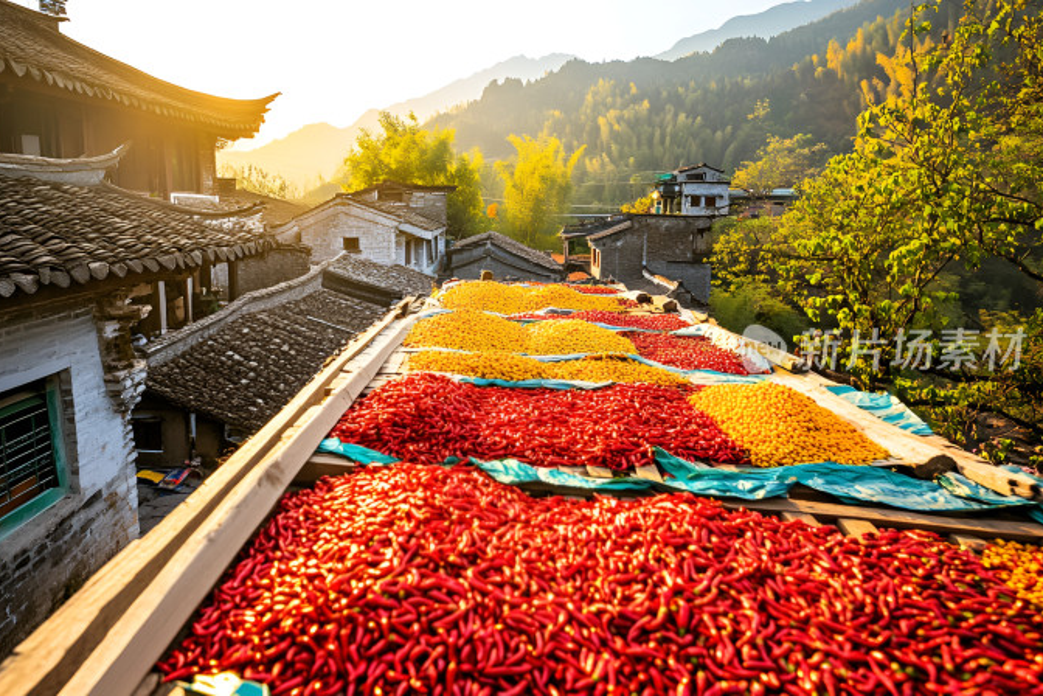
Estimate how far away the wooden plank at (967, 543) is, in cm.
314.9
